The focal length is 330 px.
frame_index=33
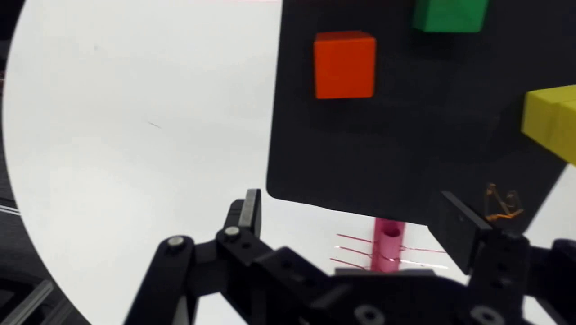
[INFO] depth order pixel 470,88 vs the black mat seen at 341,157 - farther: the black mat seen at 341,157
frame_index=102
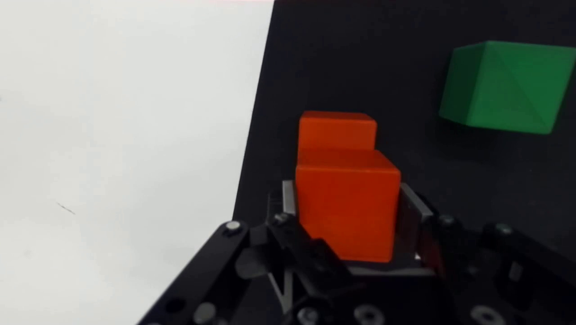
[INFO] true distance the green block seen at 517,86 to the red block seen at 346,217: 0.13 metres
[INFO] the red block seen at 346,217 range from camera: 0.17 metres
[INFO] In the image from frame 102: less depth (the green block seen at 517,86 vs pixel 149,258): the green block seen at 517,86
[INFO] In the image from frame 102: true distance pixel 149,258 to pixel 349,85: 0.25 metres
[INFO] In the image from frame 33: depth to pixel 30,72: 0.44 metres
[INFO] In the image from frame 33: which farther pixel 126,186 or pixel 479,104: pixel 126,186
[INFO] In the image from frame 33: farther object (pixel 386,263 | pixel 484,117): pixel 386,263
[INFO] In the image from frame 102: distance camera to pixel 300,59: 0.26 metres
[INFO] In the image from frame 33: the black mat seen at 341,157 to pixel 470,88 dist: 0.17 metres
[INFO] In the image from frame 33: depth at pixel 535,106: 0.36 metres
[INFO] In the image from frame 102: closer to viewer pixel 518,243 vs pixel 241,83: pixel 518,243
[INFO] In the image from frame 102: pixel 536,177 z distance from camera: 0.26 metres
